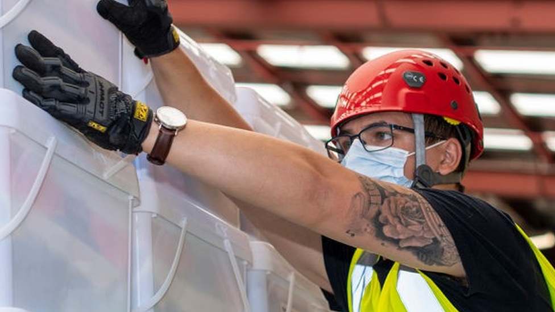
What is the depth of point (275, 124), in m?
3.89
